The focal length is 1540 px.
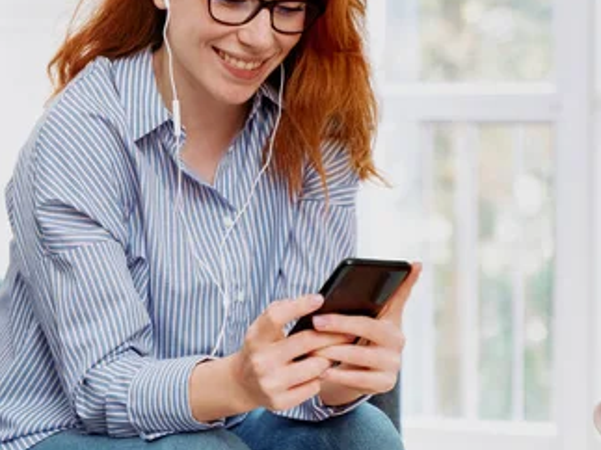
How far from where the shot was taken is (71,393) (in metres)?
1.76

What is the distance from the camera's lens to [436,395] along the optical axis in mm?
4132

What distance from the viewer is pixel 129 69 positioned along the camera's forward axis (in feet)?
6.34

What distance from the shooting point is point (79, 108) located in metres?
1.85

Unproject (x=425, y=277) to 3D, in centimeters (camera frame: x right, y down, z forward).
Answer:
(33, 14, 407)

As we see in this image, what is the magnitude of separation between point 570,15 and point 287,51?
1774mm

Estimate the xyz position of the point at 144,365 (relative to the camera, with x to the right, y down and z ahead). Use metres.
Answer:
(-0.18, 0.16, 1.74)

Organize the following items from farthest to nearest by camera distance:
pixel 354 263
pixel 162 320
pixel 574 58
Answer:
pixel 574 58
pixel 162 320
pixel 354 263

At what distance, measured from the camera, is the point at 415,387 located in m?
4.12

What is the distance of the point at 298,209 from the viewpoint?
2016 mm

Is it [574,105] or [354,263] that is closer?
[354,263]

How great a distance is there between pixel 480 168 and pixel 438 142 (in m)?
0.13

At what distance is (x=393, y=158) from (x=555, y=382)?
0.72 metres

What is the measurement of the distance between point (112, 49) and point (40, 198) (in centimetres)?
32

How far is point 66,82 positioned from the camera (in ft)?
6.70

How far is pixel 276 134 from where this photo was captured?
201cm

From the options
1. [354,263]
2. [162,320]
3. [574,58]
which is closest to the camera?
[354,263]

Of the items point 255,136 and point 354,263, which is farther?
point 255,136

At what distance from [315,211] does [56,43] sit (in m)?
1.91

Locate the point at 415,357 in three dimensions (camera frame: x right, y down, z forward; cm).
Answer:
(31, 35, 413)

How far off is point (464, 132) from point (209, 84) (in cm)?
218

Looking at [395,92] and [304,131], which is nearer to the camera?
[304,131]

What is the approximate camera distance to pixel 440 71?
386 cm
